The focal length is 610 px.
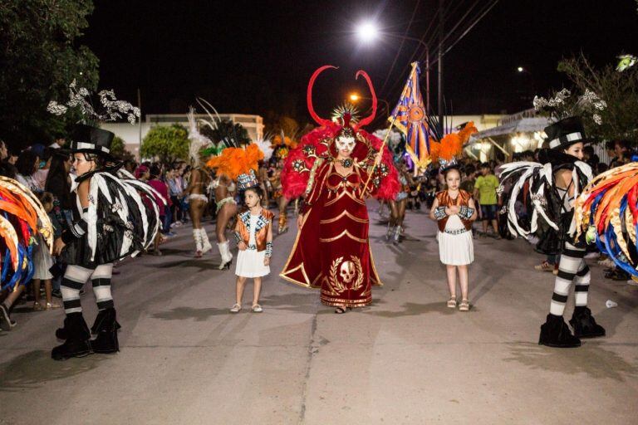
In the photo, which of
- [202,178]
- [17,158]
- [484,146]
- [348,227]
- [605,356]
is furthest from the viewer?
[484,146]

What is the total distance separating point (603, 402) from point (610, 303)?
10.3 feet

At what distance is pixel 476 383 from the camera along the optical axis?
14.9 ft

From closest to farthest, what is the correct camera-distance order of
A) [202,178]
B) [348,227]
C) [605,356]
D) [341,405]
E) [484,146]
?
[341,405] < [605,356] < [348,227] < [202,178] < [484,146]

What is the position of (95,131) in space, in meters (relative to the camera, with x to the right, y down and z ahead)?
(-2.03, -0.74, 5.54)

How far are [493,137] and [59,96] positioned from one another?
50.4 feet

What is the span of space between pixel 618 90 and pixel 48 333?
1214cm

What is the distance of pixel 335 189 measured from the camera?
7031mm

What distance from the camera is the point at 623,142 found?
31.6 ft

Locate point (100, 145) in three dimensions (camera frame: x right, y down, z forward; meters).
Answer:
(-2.00, -0.61, 5.57)

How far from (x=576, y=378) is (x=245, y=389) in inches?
98.9

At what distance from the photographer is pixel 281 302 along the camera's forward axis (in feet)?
24.7

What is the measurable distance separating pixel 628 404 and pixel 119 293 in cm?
632

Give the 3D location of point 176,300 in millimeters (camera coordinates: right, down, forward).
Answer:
(-1812, 1115, 7738)

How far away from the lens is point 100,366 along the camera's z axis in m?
5.11

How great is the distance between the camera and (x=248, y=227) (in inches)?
279

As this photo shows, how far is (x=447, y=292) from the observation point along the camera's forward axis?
7957 millimetres

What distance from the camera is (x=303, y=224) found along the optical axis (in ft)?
25.6

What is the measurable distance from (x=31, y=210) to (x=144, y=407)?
1.63 meters

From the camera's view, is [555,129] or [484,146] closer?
[555,129]

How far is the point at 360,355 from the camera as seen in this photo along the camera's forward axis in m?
5.27

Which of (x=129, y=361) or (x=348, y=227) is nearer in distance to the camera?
(x=129, y=361)

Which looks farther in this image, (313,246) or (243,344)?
(313,246)
